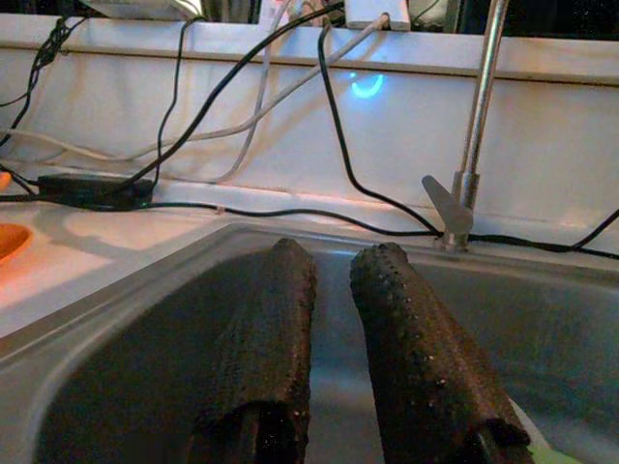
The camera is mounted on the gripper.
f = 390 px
The back wall at (x=334, y=255) is how far from the camera in centimeters?
Somewhere near 44.0 cm.
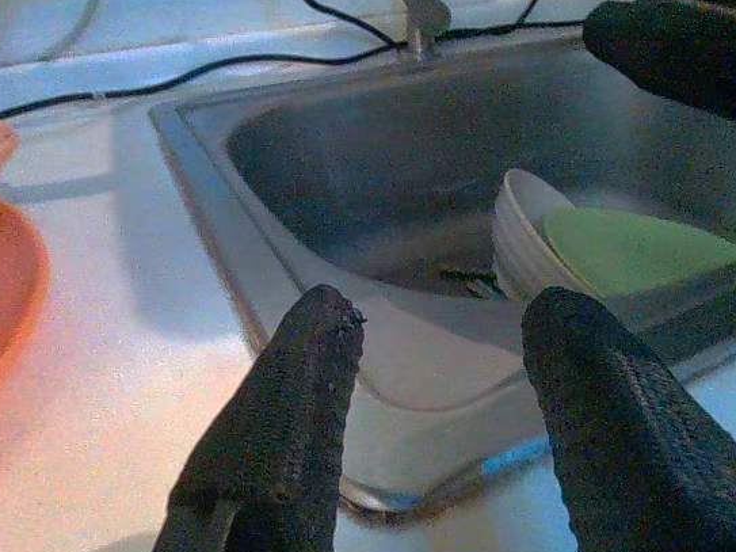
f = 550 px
The surface at (x=500, y=503) is how far from the camera in centimeters?
Somewhere near 12.3 cm.
